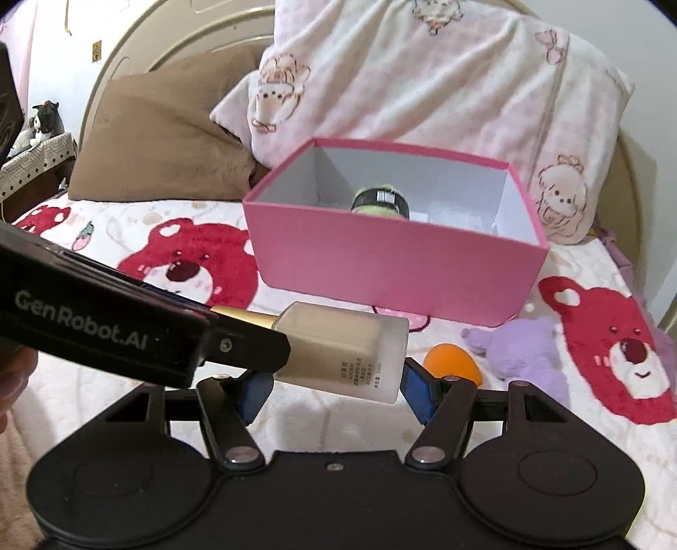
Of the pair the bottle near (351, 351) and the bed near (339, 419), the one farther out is the bed.
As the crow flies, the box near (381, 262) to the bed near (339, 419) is 0.14 metres.
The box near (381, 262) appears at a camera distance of 0.28 metres.
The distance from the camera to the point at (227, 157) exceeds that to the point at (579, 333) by 0.20 metres.
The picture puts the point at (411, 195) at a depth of 0.43 metres.
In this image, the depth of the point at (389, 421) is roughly 0.23 metres.
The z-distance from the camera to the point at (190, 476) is 0.05 metres.
